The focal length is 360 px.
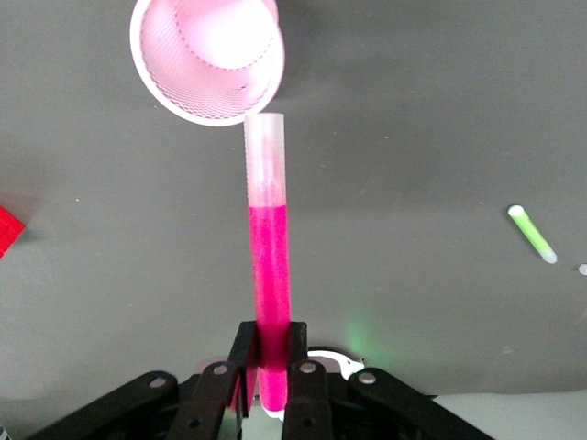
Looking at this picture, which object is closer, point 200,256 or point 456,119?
point 456,119

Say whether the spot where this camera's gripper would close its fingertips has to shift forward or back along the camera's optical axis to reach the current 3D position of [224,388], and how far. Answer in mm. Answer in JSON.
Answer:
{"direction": "back", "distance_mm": 55}

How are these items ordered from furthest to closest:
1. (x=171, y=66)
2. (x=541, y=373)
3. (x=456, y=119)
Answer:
(x=541, y=373)
(x=456, y=119)
(x=171, y=66)

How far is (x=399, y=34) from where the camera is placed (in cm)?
29.6

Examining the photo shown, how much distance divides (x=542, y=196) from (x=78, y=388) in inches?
34.55

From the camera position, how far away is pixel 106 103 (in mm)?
326

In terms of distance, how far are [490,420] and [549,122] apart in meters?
0.720

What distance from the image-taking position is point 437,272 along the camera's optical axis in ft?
1.671

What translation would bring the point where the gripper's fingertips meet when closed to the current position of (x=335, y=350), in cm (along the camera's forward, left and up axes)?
(48.9, -8.2, -17.1)

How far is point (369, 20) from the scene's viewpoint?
0.946 ft

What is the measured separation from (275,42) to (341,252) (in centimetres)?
31.0

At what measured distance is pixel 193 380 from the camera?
4.73 inches

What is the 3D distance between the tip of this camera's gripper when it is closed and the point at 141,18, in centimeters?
19.6

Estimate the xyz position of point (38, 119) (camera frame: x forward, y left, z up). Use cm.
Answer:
(33.4, 24.4, 9.9)

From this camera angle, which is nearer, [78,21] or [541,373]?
[78,21]

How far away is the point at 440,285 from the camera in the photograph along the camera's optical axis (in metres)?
0.531

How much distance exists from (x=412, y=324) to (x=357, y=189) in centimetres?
31.3

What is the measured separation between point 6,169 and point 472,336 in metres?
0.723

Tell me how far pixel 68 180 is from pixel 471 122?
0.426 metres

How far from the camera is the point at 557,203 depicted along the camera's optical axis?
16.92 inches

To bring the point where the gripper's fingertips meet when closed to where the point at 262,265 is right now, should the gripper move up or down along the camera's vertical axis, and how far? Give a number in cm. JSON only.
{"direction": "up", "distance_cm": 4.6}

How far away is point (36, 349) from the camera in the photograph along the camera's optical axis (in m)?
0.612

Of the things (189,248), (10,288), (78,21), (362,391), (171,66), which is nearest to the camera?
(362,391)

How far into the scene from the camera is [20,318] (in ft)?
1.793

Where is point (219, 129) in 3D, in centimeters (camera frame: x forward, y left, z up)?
(34.9, 7.5, 9.3)

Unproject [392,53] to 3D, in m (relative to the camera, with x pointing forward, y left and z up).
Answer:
(0.307, -0.083, 0.148)

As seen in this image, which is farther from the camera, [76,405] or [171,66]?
[76,405]
